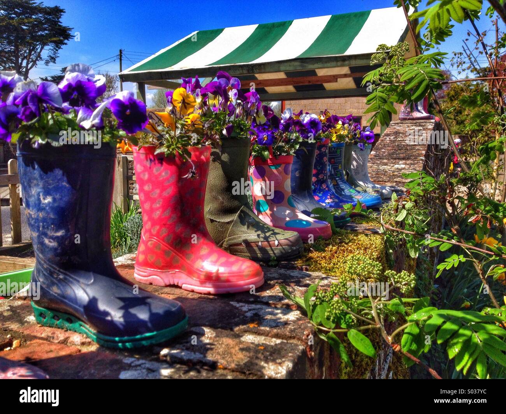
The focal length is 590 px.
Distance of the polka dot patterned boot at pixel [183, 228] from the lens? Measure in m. Roughly 0.854 m from the viewpoint.
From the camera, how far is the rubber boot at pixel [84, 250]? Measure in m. Looks like 0.730 m.
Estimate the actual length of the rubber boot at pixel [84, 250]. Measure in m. 0.267 m.
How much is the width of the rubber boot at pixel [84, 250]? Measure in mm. It measures about 103 mm.
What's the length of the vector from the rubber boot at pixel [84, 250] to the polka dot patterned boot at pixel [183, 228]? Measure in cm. About 16.7 cm apart.
